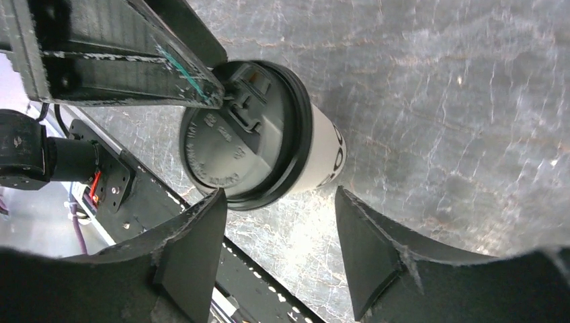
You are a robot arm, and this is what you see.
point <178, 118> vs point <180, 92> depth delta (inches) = 8.3
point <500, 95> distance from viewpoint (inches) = 8.0
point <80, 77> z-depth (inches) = 5.7
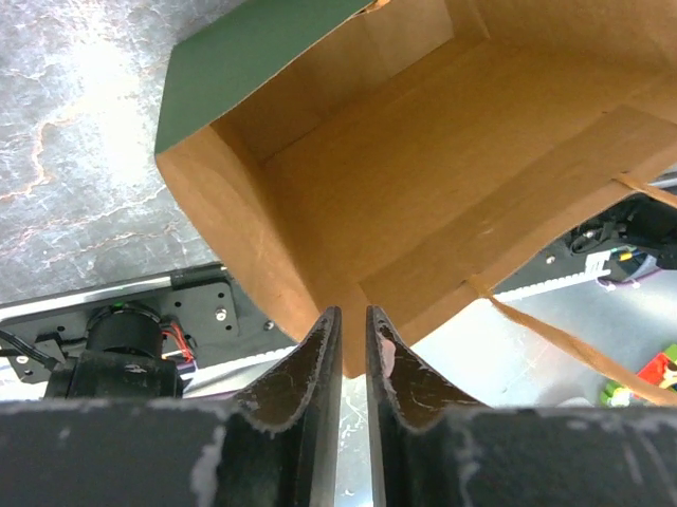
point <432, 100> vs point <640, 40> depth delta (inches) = 4.1
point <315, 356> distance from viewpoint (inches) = 3.8
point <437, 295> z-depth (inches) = 7.3
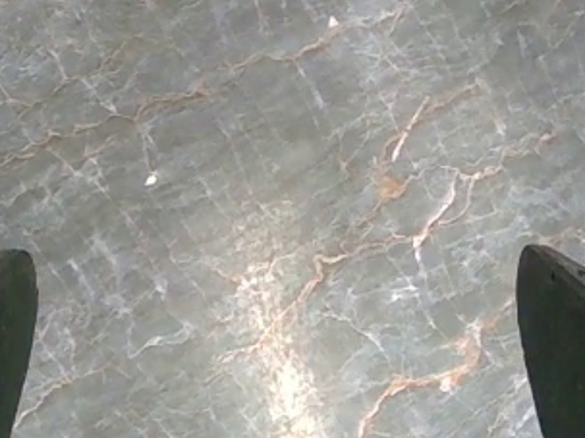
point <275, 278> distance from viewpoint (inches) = 14.1
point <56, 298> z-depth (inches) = 12.9
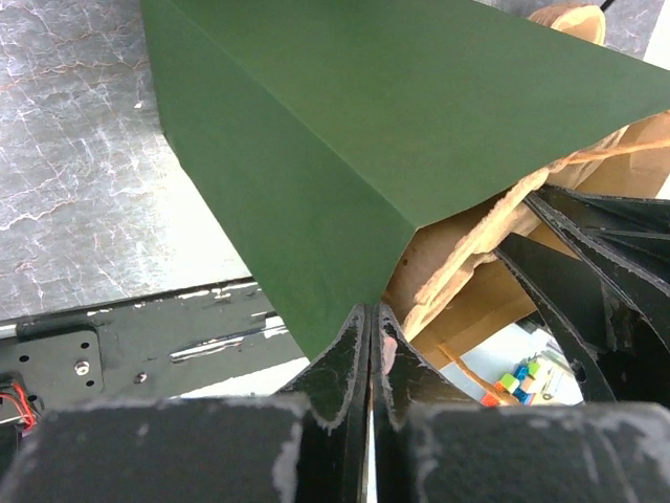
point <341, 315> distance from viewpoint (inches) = 6.4
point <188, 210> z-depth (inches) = 15.6
